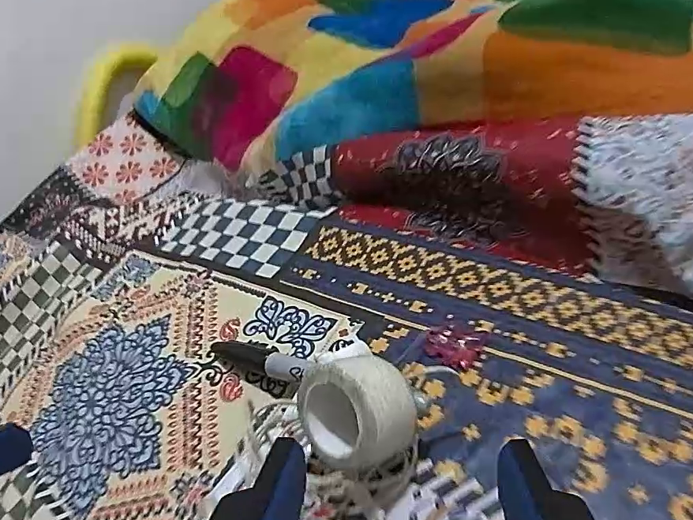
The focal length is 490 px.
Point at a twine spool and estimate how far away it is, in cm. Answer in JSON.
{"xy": [355, 407], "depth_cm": 16.0}
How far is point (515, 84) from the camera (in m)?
0.298
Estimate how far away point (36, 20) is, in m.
0.758
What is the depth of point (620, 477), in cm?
16.7
